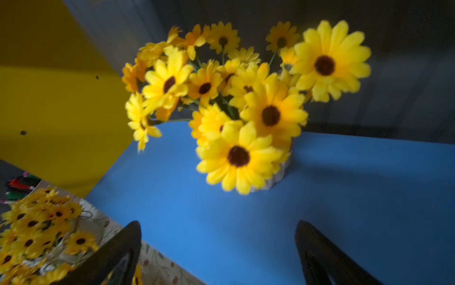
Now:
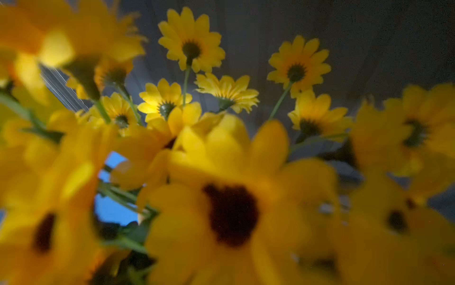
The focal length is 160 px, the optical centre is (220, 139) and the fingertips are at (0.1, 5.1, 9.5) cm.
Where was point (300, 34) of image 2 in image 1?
[280, 20]
